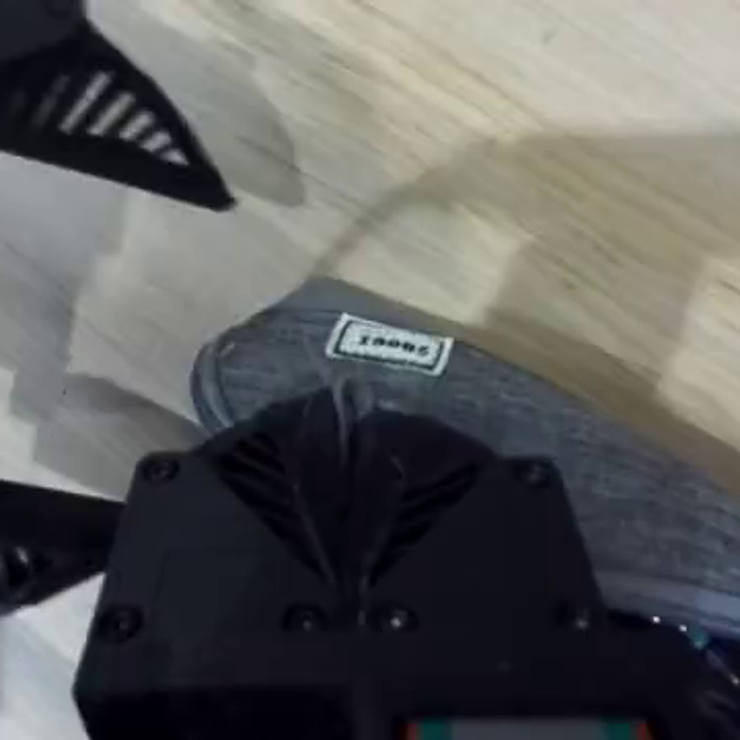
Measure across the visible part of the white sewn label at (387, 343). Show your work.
Real size ≈ 3.4 cm
Opposite edges: (329, 333), (449, 355)
Apparent size = √((449 - 329)² + (355 - 333)²) = 122 px
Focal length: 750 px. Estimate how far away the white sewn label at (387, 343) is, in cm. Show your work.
Distance = focal length × real size / apparent size = 750 × 3.4 / 122 = 20.9 cm
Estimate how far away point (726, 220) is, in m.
0.24
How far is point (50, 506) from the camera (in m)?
0.22
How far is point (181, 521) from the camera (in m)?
0.15
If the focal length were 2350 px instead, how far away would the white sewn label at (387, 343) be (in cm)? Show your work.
Distance = focal length × real size / apparent size = 2350 × 3.4 / 122 = 65.5 cm
